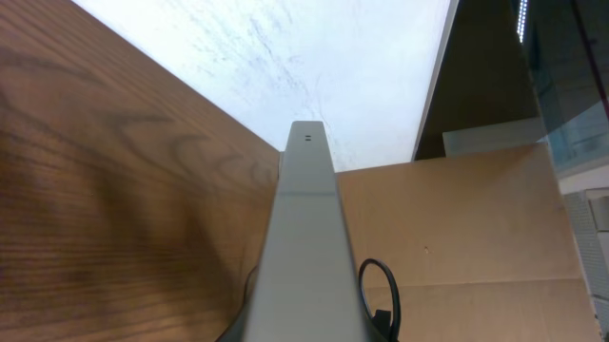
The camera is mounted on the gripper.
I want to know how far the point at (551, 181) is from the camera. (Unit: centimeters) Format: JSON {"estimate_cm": 94.0}
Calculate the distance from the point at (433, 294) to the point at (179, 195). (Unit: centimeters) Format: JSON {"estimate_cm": 87.9}
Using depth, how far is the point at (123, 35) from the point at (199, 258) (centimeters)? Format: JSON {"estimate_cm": 29.6}
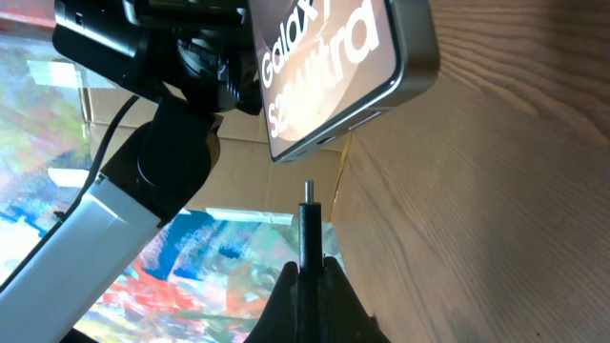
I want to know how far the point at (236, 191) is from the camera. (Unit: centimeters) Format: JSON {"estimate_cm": 80.6}
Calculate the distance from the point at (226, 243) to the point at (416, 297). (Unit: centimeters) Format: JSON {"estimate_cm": 62.0}
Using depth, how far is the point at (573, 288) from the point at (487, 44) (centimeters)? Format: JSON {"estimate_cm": 23.1}
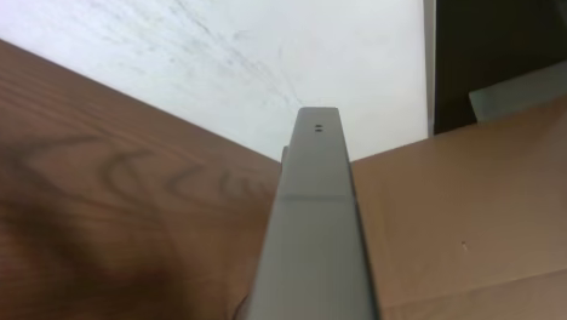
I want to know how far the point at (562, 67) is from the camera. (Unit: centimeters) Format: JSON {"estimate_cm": 102.4}
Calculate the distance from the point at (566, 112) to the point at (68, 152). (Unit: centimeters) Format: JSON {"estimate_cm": 108.9}
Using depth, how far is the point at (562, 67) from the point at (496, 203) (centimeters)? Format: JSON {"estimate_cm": 43.3}
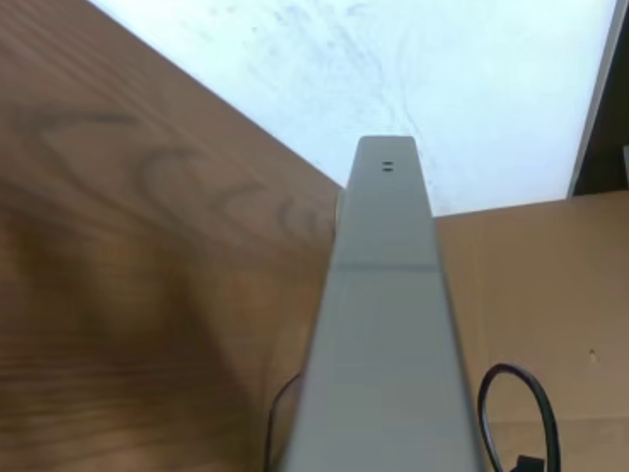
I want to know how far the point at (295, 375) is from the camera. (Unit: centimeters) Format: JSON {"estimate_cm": 64.1}
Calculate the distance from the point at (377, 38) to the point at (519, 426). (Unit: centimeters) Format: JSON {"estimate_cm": 81.9}
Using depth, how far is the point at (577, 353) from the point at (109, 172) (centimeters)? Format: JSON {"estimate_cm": 89.2}
